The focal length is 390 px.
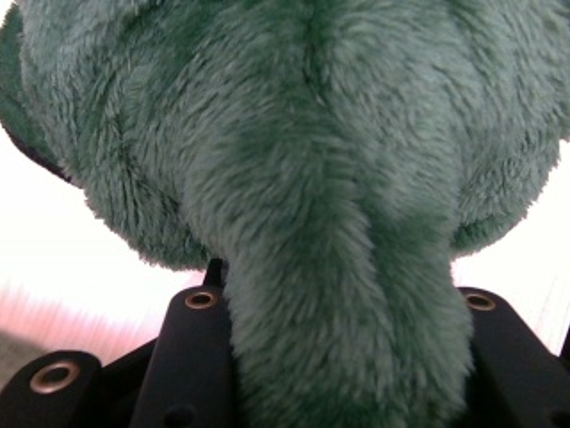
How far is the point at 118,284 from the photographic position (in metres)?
0.255

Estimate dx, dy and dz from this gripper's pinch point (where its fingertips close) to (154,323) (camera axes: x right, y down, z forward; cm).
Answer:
(-9.5, 6.5, 14.1)

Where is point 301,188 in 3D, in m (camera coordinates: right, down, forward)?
(0.003, -0.004, 0.066)

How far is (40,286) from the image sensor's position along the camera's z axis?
255mm

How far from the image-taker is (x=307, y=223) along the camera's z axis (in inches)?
2.57

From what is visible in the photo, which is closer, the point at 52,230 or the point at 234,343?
the point at 234,343

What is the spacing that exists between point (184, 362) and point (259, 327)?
0.044ft

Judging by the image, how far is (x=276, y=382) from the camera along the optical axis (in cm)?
6.2

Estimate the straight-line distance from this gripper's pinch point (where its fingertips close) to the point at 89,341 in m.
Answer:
0.210

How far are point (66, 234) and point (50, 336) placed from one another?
0.068 meters

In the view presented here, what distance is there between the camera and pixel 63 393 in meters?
0.057

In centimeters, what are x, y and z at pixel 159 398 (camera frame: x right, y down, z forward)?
(-1.8, 2.6, 5.5)

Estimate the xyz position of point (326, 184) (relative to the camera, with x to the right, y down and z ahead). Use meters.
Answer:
(0.007, -0.005, 0.066)

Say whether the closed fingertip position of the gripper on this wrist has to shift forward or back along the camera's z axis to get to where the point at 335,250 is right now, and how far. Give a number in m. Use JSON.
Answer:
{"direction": "back", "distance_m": 0.050}

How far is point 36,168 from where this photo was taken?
0.259 metres

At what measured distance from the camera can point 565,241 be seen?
0.855 ft

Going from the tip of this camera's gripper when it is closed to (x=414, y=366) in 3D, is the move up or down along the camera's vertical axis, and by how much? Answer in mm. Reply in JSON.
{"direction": "down", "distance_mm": 17}

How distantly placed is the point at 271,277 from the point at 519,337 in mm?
44

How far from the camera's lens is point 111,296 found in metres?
0.255

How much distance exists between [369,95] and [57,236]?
0.255 metres

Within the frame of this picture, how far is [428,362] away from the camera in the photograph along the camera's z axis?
62mm

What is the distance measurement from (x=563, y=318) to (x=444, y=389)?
258mm

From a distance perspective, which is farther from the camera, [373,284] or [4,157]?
[4,157]
